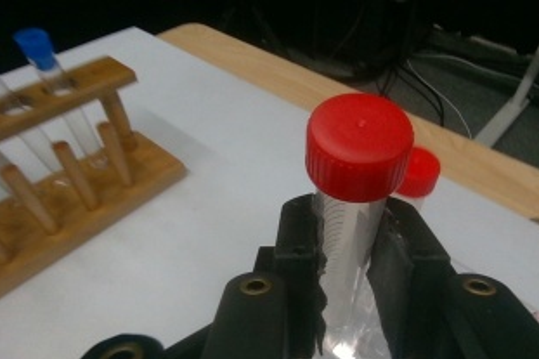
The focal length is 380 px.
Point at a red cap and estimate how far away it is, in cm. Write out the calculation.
Pixel: (361, 130)
Opposite edges: (356, 202), (361, 94)
Size in pixels = √((361 − 356)² + (202 − 94)²) = 108 px
Real size ≈ 1.8 cm
Depth = focal length × real size ÷ size in pixels = 380 × 1.8 ÷ 108 = 6.3 cm
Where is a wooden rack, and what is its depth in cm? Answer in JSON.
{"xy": [4, 241], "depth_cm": 24.9}
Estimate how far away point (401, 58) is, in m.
1.58
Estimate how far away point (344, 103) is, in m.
0.06
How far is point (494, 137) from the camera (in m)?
1.35
